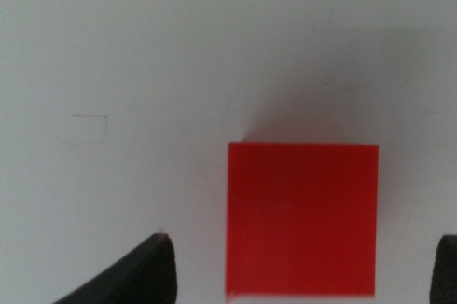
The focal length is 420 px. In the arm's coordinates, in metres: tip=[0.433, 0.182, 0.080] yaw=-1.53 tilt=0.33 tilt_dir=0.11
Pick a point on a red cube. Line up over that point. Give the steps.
Red cube: pixel (302, 220)
Going straight down, the gripper lands at: (301, 246)
Gap right in the picture ≈ 0.000 m
Gap up in the picture ≈ 0.009 m
Picture right, in the arm's axes = (cos(yaw), sin(yaw)) = (cos(-1.53), sin(-1.53)) = (0.041, -0.999)
Picture up, in the arm's axes = (-sin(yaw), cos(yaw)) = (0.999, 0.041)
Move = gap right × picture right + gap up × picture up = 0.000 × (0.041, -0.999) + 0.009 × (0.999, 0.041) = (0.009, 0.000) m
Target = tip + move = (0.433, 0.182) + (0.009, 0.000) = (0.442, 0.182) m
Length of the move = √(0.009² + 0.000²) = 0.009 m
Lined up before the move (within 0.02 m)? 0.009 < 0.02, so yes
